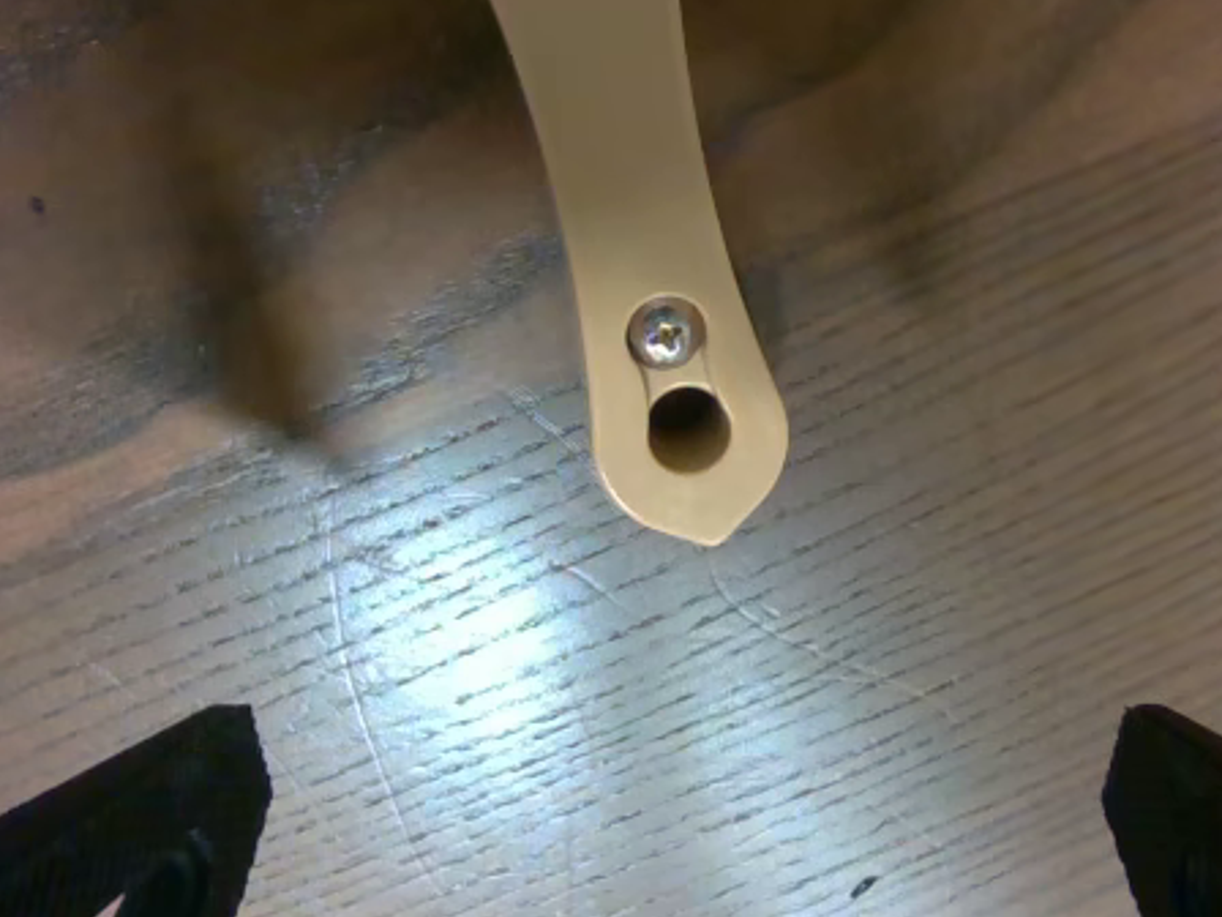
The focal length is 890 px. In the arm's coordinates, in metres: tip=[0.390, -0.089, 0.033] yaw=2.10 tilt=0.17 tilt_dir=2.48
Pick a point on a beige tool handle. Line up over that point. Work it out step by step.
Beige tool handle: pixel (691, 435)
Spot straight below the gripper: (634, 581)
Error right in the picture ≈ 0.007 m
Error up in the picture ≈ 0.027 m
Picture right, in the arm's axes = (cos(yaw), sin(yaw)) = (cos(2.10), sin(2.10)) = (-0.505, 0.863)
Picture up, in the arm's axes = (-sin(yaw), cos(yaw)) = (-0.863, -0.505)
Move = error right · picture right + error up · picture up = 0.007 · (-0.505, 0.863) + 0.027 · (-0.863, -0.505) = (-0.027, -0.008) m
New position = tip + move = (0.390, -0.089) + (-0.027, -0.008) = (0.363, -0.097) m
Length of the move = √((-0.027)² + (-0.008)²) = 0.028 m
Lined up to begin with (within 0.02 m)? 0.028 ≥ 0.02, so no
